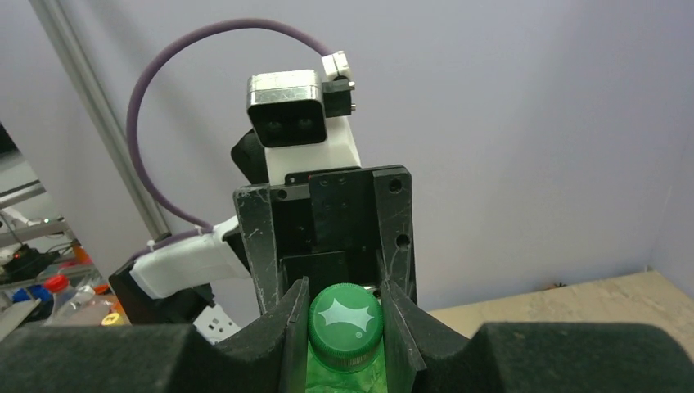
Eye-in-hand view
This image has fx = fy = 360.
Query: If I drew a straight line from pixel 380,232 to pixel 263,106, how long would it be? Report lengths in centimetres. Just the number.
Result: 9.7
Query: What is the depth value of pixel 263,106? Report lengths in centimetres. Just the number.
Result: 19.5
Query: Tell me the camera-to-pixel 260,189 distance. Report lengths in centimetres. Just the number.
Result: 21.0
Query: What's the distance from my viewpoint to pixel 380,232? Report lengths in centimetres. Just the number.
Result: 20.8
